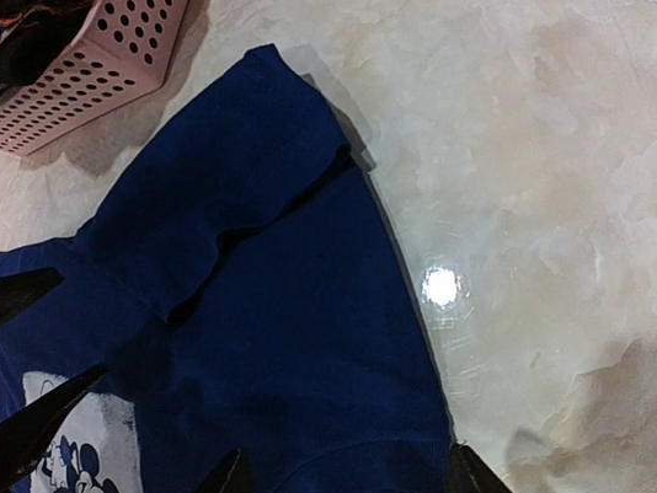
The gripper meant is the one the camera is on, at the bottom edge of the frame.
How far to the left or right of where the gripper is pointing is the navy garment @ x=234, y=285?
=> left 5.5 cm
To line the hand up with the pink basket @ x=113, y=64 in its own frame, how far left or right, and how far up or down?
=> left 15.5 cm, up 10.5 cm
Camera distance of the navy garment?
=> ~20.4 cm
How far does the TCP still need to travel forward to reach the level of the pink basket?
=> ~20.4 cm
